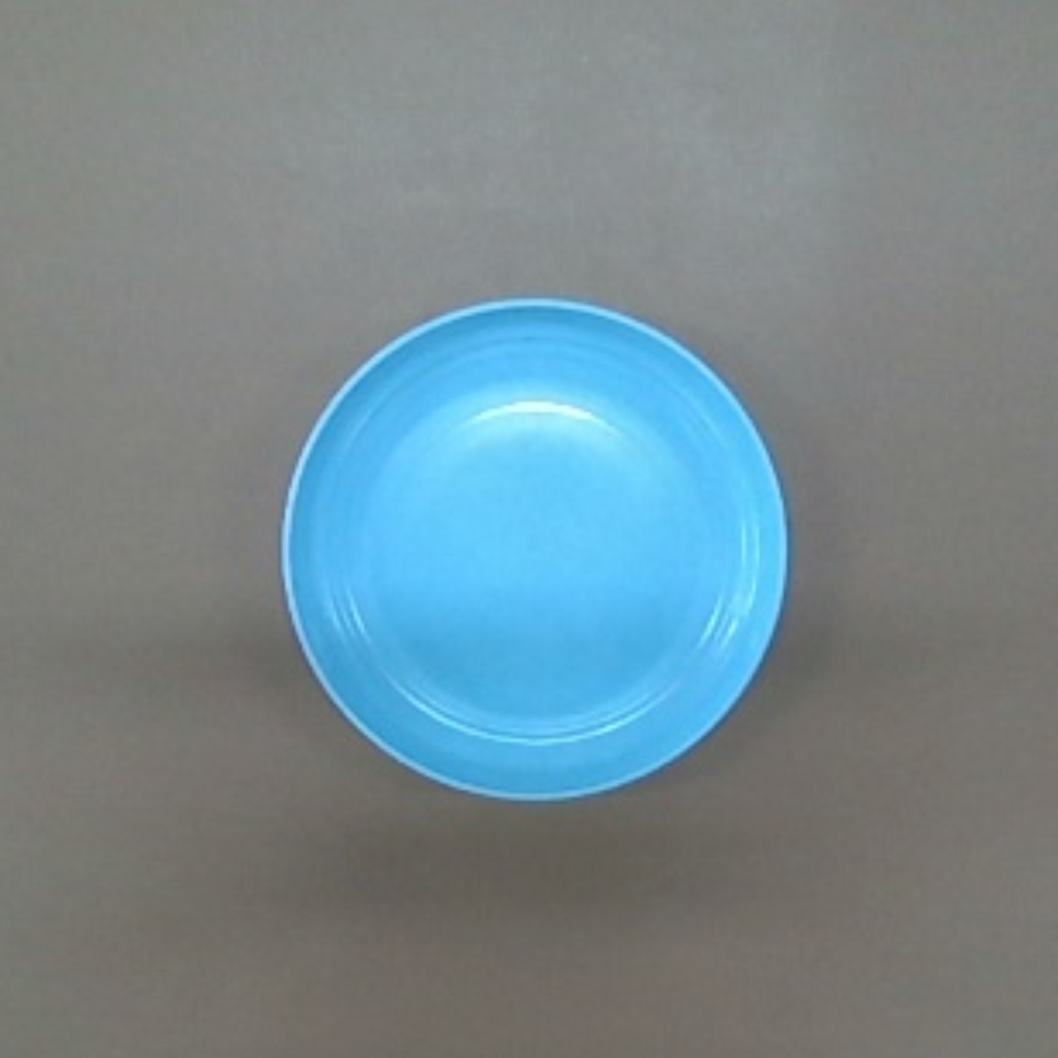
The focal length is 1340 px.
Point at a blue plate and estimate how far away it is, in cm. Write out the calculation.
Location: (534, 503)
Endpoints: (358, 373), (712, 728)
Span in pixels = √((712 − 358)² + (728 − 373)²) = 501 px
Physical span ≈ 19.7 cm
Depth = focal length × physical span ÷ span in pixels = 1340 × 19.7 ÷ 501 = 52.7 cm
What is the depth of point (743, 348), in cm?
52.5
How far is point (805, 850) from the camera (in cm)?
57.5
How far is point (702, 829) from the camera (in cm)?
57.4
